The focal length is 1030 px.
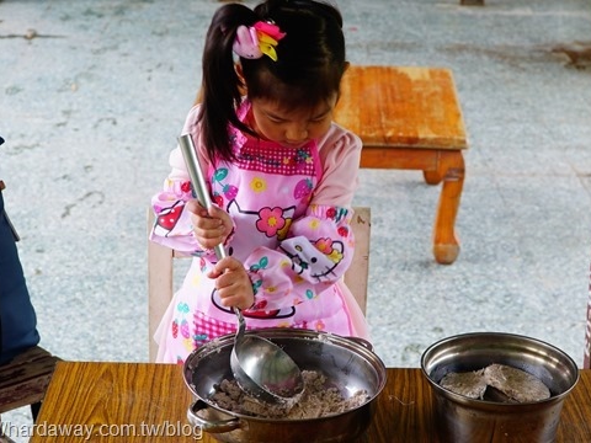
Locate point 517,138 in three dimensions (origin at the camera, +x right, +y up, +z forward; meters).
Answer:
(1.03, 0.39, 4.74)

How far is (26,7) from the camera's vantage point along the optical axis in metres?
6.66

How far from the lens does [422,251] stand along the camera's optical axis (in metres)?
3.71

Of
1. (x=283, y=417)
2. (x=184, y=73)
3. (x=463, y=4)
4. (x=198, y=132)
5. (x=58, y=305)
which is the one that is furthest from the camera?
(x=463, y=4)

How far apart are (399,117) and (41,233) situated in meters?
1.36

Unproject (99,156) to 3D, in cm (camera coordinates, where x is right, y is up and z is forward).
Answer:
(-84, 28, 443)

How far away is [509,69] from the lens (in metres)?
5.75

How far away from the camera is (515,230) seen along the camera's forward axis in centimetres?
386

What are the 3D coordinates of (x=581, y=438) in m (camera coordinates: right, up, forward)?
(0.42, -0.32, 1.49)

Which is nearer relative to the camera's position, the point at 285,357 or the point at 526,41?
the point at 285,357

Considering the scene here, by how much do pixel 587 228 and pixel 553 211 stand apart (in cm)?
18

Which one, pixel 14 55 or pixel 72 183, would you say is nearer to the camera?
pixel 72 183

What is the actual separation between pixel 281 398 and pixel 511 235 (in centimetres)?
246

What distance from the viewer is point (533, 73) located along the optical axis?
18.7ft

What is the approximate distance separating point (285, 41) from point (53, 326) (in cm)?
177

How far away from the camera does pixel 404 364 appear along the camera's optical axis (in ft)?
9.90

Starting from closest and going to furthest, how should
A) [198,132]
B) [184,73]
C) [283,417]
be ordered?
1. [283,417]
2. [198,132]
3. [184,73]

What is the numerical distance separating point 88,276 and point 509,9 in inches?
176

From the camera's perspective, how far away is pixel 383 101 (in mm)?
3654

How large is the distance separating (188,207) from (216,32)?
0.29 meters

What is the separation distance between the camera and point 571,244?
148 inches

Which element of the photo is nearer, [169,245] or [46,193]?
[169,245]

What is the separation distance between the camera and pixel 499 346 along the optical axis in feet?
5.05
